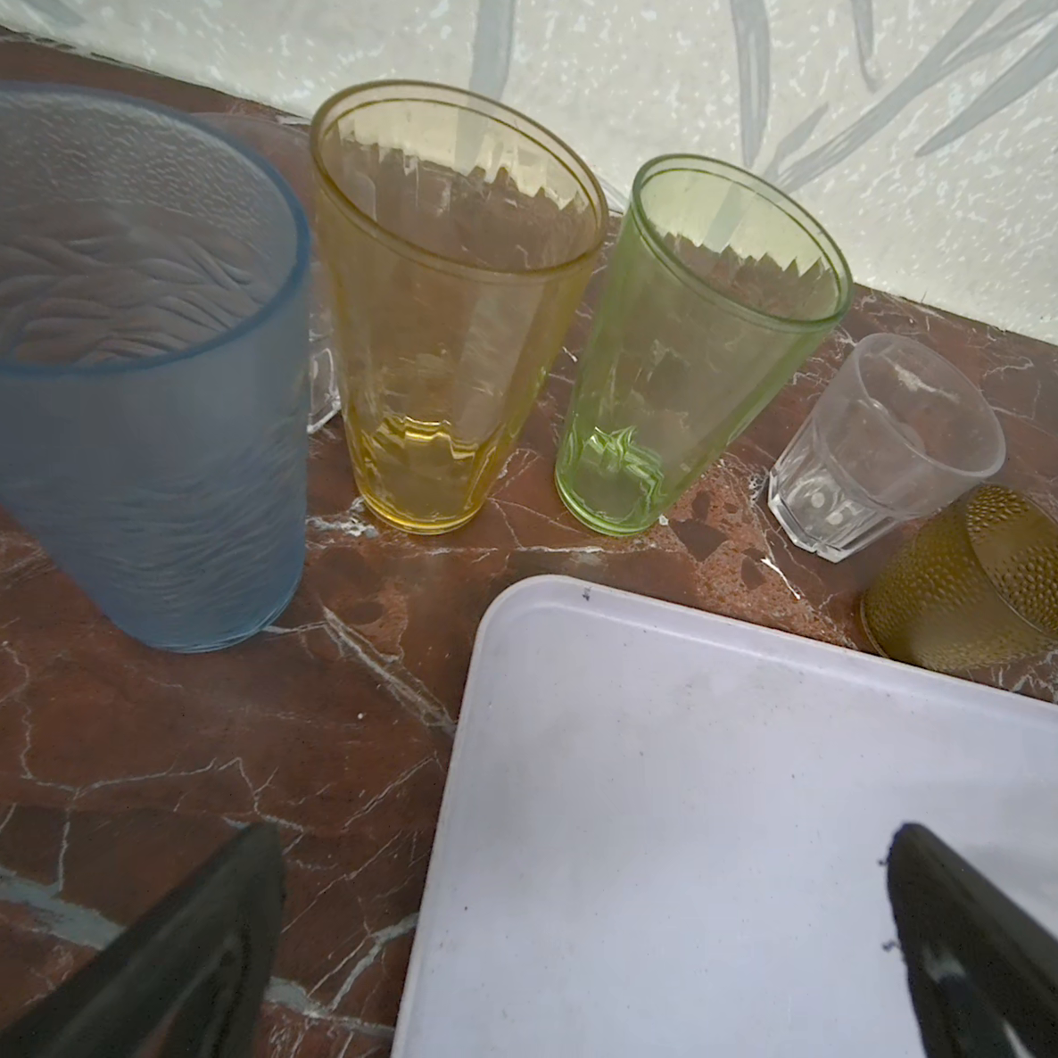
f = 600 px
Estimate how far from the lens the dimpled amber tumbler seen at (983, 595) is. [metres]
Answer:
I'd estimate 0.252m.
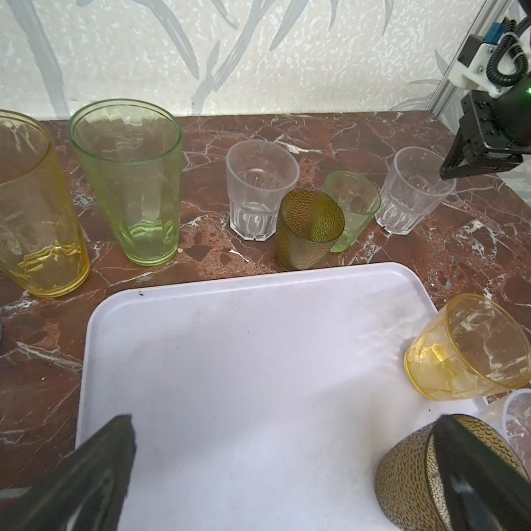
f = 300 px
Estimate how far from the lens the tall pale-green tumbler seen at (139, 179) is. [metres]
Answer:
I'd estimate 0.235m.
